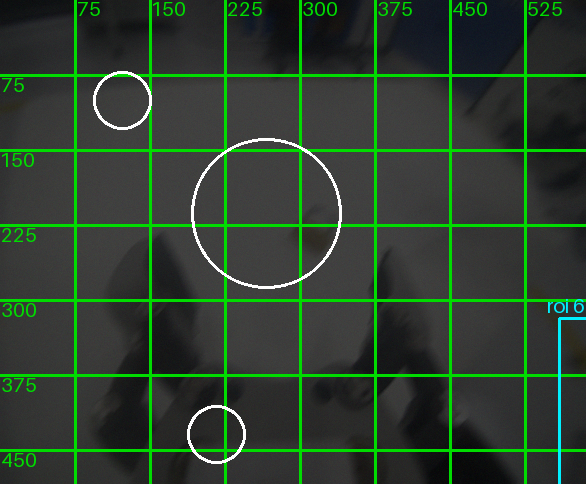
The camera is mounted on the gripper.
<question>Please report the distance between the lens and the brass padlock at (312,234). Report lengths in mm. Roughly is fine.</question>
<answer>249</answer>
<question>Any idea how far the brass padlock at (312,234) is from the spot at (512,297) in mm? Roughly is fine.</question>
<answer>322</answer>
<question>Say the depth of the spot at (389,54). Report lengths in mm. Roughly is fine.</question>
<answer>2895</answer>
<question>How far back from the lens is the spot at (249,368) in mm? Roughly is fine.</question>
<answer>193</answer>
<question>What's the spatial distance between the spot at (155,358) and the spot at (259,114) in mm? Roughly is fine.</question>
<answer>424</answer>
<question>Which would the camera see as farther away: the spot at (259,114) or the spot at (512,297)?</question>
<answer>spot at (259,114)</answer>
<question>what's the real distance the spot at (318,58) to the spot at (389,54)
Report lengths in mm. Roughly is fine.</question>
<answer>1281</answer>
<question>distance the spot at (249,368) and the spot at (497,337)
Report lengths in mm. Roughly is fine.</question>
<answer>314</answer>
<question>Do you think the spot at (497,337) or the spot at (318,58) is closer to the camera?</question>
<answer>spot at (497,337)</answer>
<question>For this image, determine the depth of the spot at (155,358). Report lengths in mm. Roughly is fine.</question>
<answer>66</answer>
